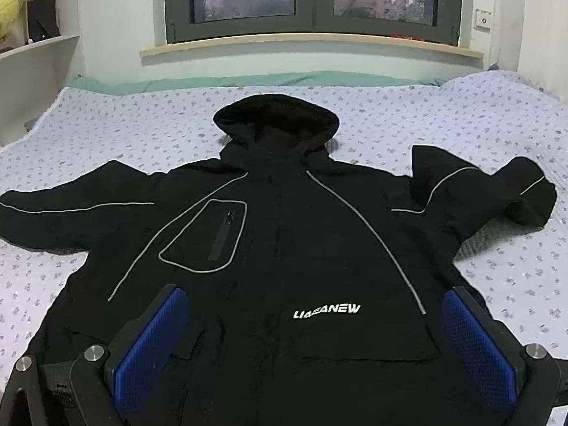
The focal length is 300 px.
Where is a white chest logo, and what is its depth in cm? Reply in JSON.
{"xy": [331, 307], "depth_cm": 31.3}
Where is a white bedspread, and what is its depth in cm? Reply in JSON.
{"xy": [559, 282], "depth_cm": 34.0}
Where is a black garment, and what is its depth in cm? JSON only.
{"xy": [317, 382], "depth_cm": 23.7}
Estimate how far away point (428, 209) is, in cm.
43.3
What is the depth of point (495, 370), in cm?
6.4
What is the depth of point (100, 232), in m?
0.377
